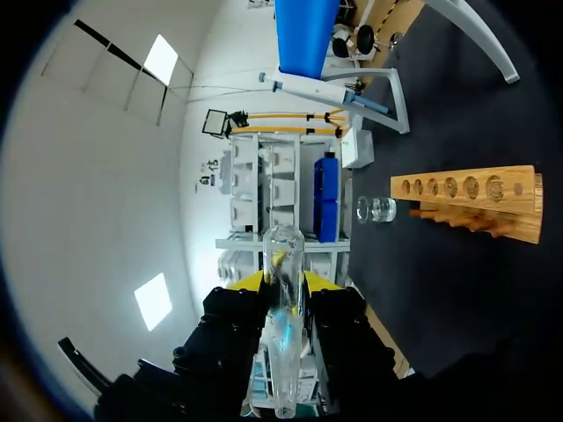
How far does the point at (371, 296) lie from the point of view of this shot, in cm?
~46.9 cm
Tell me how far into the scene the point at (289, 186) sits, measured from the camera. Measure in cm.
~177.5 cm
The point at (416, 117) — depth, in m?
~0.266 m
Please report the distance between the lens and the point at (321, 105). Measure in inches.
~87.7 in
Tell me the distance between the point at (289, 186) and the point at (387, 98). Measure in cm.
~143.2 cm
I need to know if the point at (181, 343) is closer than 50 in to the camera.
nope
